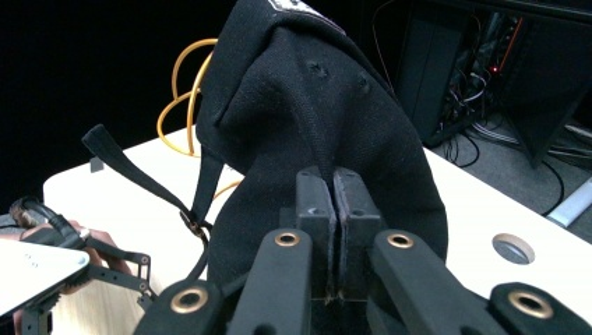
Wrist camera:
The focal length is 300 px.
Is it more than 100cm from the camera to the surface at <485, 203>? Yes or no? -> no
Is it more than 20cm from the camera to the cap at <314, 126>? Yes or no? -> no
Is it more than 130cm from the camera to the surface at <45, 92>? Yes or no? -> no
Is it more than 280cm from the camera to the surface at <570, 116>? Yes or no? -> no
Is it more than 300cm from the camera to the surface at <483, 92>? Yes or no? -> no
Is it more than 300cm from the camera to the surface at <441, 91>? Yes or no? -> no
